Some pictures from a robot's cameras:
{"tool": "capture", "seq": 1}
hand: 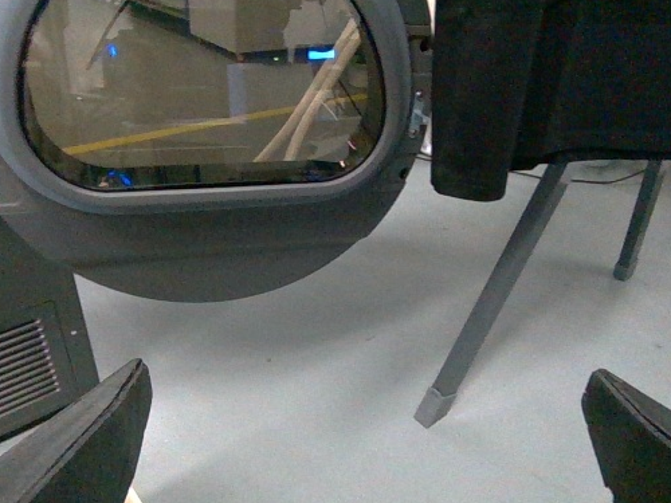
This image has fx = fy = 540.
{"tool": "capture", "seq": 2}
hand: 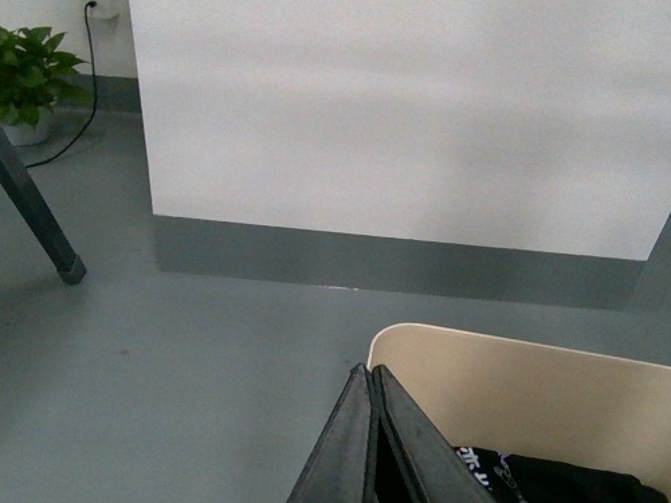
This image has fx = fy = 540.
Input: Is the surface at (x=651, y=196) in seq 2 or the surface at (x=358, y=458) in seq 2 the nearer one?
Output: The surface at (x=358, y=458) in seq 2.
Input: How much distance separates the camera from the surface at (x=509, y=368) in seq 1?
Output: 95.0cm.
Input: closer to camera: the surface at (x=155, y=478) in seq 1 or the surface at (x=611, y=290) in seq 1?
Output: The surface at (x=155, y=478) in seq 1.
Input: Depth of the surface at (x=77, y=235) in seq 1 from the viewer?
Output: 50.6cm.
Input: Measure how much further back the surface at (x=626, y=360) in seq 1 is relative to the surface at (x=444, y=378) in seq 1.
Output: 19.9cm.
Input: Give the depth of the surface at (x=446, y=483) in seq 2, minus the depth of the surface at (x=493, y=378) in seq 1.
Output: -85.2cm.
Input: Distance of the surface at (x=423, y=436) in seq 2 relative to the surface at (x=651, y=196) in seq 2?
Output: 103.0cm.
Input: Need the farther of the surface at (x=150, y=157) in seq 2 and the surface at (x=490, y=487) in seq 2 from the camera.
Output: The surface at (x=150, y=157) in seq 2.
